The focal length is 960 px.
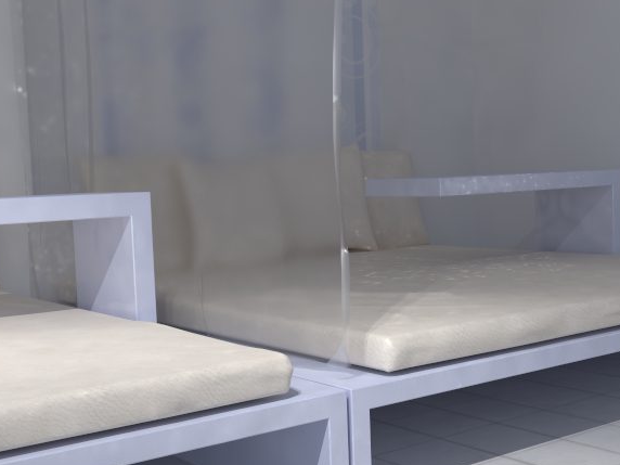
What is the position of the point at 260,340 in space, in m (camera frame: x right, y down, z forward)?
(-0.12, 0.27, 2.41)

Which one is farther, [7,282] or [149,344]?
[7,282]

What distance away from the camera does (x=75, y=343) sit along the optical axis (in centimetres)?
227

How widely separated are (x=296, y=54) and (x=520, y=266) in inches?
63.7

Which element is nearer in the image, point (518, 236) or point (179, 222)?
point (179, 222)

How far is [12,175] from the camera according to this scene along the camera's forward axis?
373 centimetres

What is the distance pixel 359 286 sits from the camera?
3.21 meters

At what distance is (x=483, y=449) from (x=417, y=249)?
195 cm

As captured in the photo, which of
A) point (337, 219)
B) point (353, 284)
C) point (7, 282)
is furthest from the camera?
point (7, 282)

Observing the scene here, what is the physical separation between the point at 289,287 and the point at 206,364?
42cm

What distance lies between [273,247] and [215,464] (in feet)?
2.05

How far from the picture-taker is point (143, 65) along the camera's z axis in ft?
9.37

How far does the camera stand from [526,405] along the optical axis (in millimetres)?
3143

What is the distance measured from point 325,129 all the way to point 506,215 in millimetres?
3143

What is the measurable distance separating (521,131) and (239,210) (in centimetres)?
284

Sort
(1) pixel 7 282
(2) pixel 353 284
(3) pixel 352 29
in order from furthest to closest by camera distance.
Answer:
(3) pixel 352 29 → (1) pixel 7 282 → (2) pixel 353 284

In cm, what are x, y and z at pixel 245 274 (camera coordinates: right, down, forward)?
(-16, 11, 244)

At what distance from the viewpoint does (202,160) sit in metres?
2.58

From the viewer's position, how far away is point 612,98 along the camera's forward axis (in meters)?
4.55

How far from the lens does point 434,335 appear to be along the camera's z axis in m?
2.33

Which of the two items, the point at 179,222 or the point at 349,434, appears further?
the point at 179,222

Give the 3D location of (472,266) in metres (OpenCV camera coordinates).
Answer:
(0.61, 0.13, 3.63)

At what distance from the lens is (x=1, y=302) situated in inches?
122
